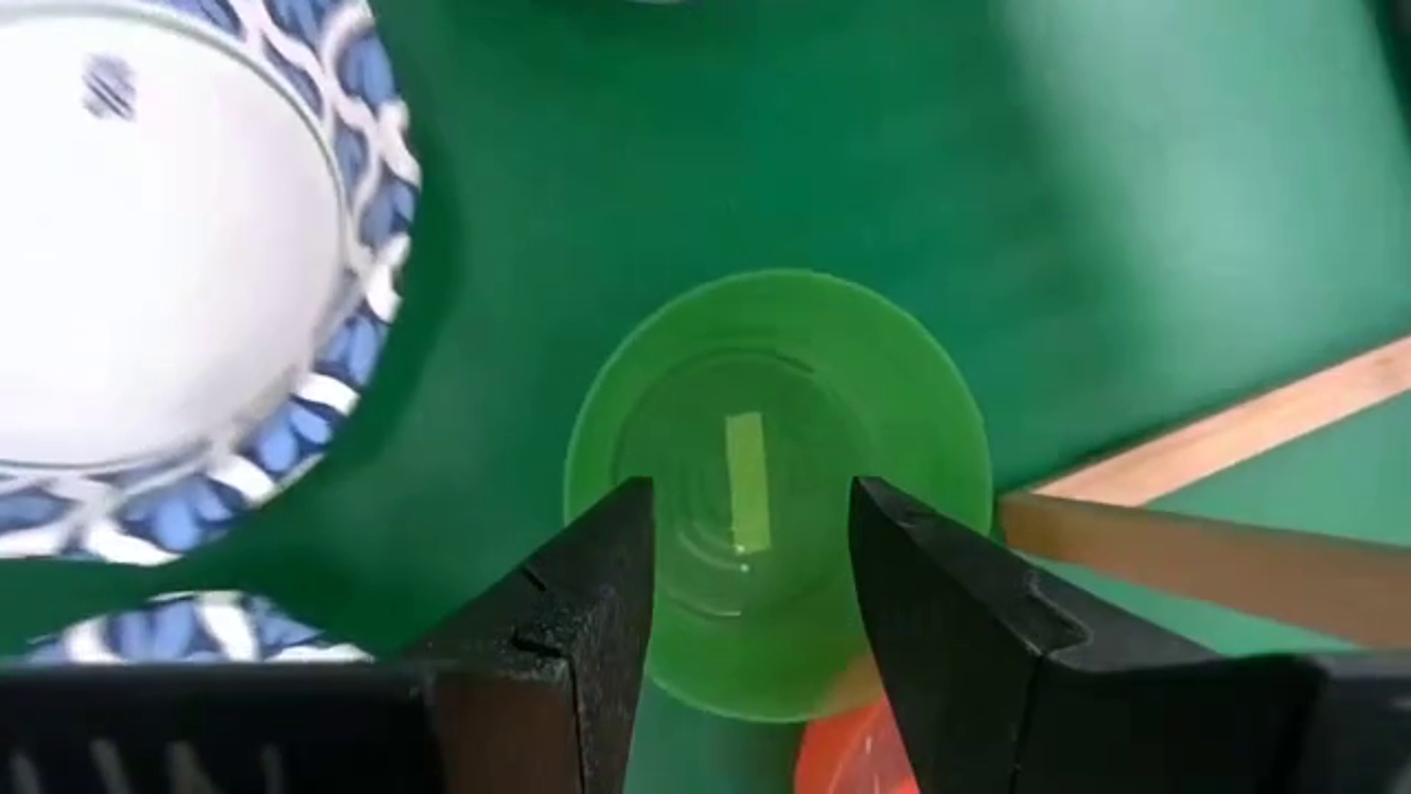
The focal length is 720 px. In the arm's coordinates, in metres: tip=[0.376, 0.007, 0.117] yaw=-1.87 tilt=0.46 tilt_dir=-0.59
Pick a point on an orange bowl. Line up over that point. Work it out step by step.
Orange bowl: at (865, 755)
Spot straight below the gripper: (685, 487)
Gap right in the picture ≈ 0.046 m
Gap up in the picture ≈ -0.072 m
Picture right, in the arm's axes = (cos(yaw), sin(yaw)) = (cos(-1.87), sin(-1.87)) = (-0.295, -0.956)
Picture up, in the arm's axes = (-sin(yaw), cos(yaw)) = (0.956, -0.295)
Move = gap right × picture right + gap up × picture up = 0.046 × (-0.295, -0.956) + (-0.072) × (0.956, -0.295) = (-0.082, -0.023) m
New position = tip + move = (0.376, 0.007) + (-0.082, -0.023) = (0.294, -0.016) m
Distance to move = √((-0.082)² + (-0.023)²) = 0.085 m
Lined up before moving (within 0.02 m)? 0.085 ≥ 0.02, so no
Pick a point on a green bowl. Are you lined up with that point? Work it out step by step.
Green bowl: at (772, 481)
Spot straight below the gripper: (685, 487)
Gap right in the picture ≈ 0.029 m
Gap up in the picture ≈ 0.002 m
Picture right, in the arm's axes = (cos(yaw), sin(yaw)) = (cos(-1.87), sin(-1.87)) = (-0.295, -0.956)
Picture up, in the arm's axes = (-sin(yaw), cos(yaw)) = (0.956, -0.295)
Move = gap right × picture right + gap up × picture up = 0.029 × (-0.295, -0.956) + 0.002 × (0.956, -0.295) = (-0.007, -0.028) m
New position = tip + move = (0.376, 0.007) + (-0.007, -0.028) = (0.369, -0.021) m
Distance to move = √((-0.007)² + (-0.028)²) = 0.029 m
Lined up (within 0.02 m)? 0.029 ≥ 0.02, so no
